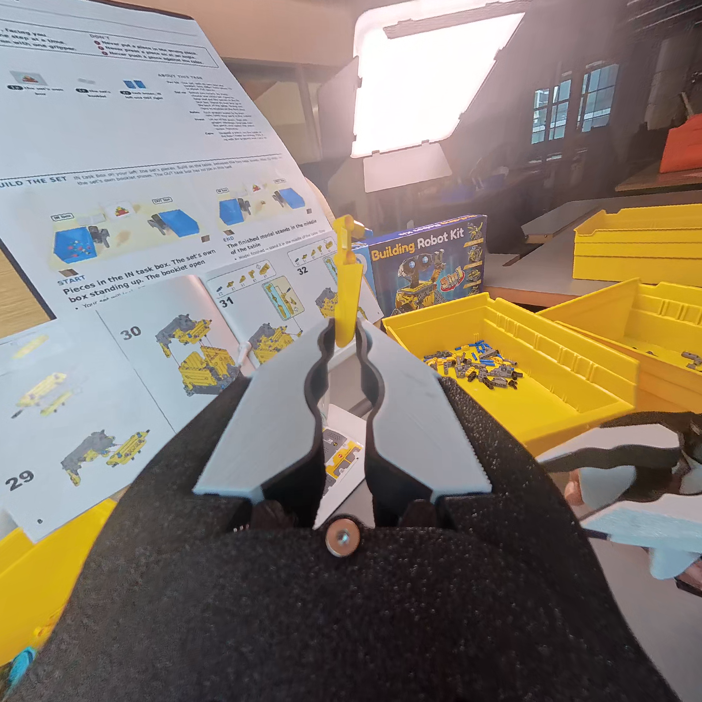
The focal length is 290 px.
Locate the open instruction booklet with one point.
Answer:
(159, 342)

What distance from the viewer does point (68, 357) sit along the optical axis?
0.207m

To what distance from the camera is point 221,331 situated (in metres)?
0.263

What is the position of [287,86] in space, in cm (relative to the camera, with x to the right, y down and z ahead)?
(-72.5, -300.3, 334.8)

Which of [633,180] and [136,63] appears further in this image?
[633,180]

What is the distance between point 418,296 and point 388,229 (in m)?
0.150

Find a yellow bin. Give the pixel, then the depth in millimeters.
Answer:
(532, 410), 420 millimeters

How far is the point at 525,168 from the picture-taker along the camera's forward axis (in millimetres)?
3725

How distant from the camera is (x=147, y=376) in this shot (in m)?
0.227

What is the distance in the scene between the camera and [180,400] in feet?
0.770

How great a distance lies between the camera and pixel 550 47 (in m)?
2.938

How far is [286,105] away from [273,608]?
446.6cm

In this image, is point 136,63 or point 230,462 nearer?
point 230,462

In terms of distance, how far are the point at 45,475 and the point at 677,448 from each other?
0.407 meters

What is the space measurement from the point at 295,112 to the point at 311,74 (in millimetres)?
420

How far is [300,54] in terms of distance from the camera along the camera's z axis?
2997mm

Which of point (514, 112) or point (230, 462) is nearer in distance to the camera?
point (230, 462)

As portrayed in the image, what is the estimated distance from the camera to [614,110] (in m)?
3.462

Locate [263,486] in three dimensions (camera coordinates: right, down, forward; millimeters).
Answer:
(-19, 29, 64)
